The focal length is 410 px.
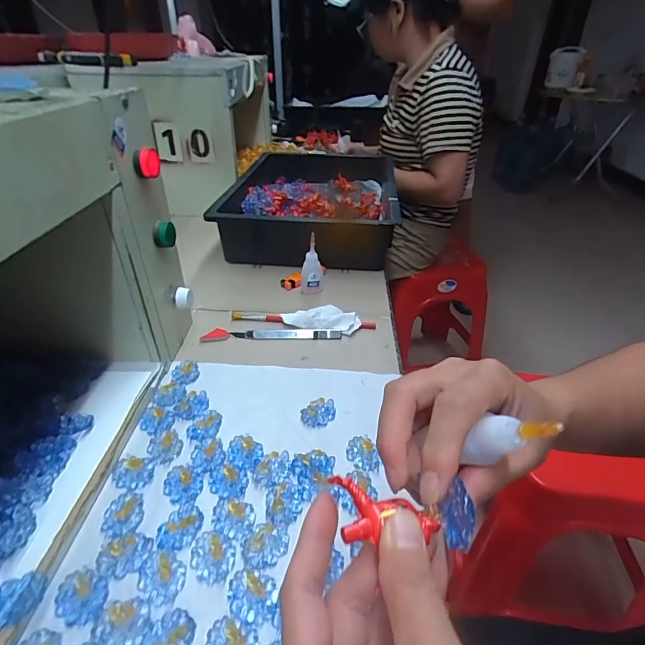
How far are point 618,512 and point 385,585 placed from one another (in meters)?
0.708

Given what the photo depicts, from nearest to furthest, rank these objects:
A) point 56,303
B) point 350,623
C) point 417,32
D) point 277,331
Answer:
1. point 350,623
2. point 56,303
3. point 277,331
4. point 417,32

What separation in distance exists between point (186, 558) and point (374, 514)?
8.19 inches

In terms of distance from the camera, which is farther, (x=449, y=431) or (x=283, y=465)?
(x=283, y=465)

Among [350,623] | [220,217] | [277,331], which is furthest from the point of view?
[220,217]

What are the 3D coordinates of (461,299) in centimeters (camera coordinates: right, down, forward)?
(42.5, -7.1, 124.5)

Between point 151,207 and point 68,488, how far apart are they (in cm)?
27.5

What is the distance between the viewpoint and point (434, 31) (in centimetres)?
94.4

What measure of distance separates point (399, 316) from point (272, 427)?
89.6 centimetres

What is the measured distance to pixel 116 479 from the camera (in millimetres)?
355

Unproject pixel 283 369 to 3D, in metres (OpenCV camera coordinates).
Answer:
(-0.046, 0.055, 0.481)

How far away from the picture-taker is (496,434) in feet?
0.572

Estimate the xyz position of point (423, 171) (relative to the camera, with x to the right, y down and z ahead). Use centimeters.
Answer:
(24.6, -36.7, 99.0)

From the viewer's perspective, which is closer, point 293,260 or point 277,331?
point 277,331

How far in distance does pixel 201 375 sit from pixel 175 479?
0.137 metres

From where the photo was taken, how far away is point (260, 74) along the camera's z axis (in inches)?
41.80

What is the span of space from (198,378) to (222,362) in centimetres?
3.8

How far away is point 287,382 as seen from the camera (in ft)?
1.518

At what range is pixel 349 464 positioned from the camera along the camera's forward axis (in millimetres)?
371

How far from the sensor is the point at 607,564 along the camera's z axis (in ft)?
3.162

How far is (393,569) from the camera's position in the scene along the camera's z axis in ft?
0.466

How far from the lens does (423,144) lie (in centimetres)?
94.8

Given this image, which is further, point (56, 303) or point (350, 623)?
point (56, 303)
